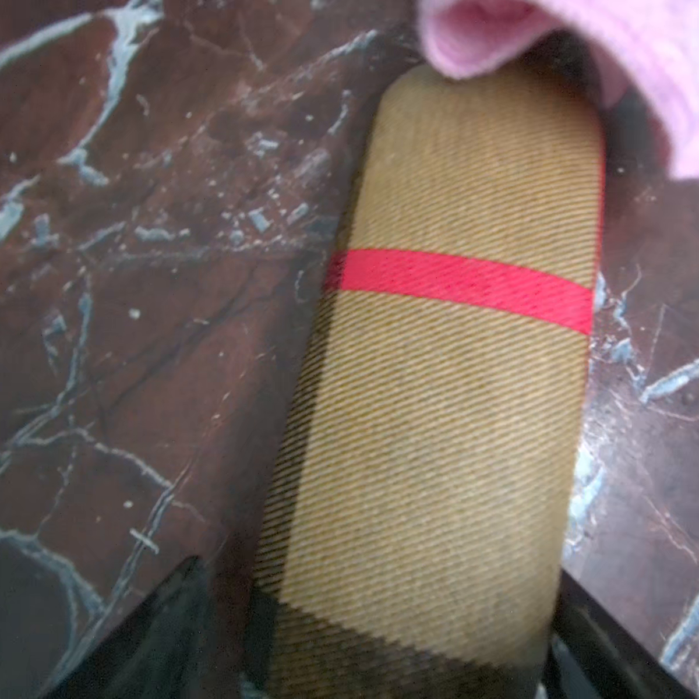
<question>What side-to-side motion aligns the claw with the case at 461,394?</question>
<answer>right: 0.020 m</answer>
<question>In gripper-forward terms, how far away is the case at 461,394 from the tips?</question>
<answer>~0.005 m</answer>
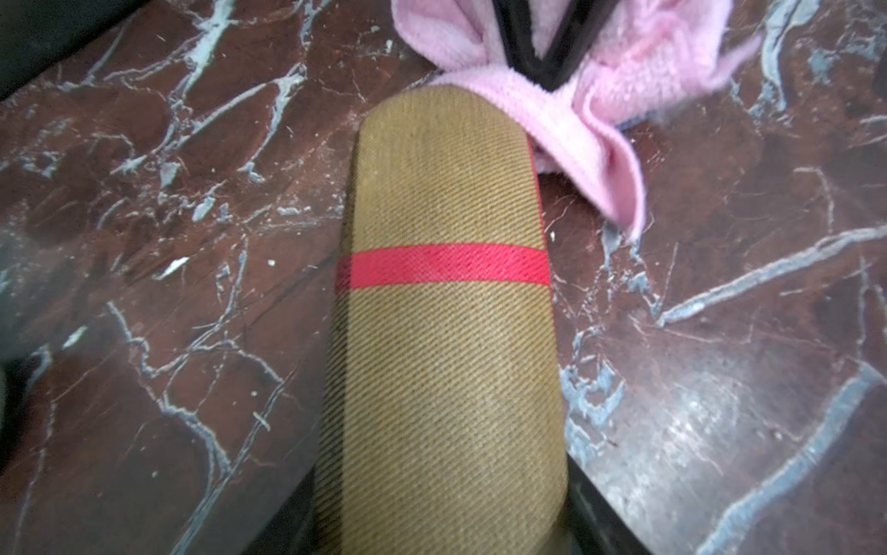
<question>What side-to-side motion aligns the claw with the cloth at 576,125?</question>
<answer>right: 0.046 m</answer>
<question>In gripper-forward terms, how far away is the cloth at 576,125 from the tips?</question>
<answer>~0.054 m</answer>
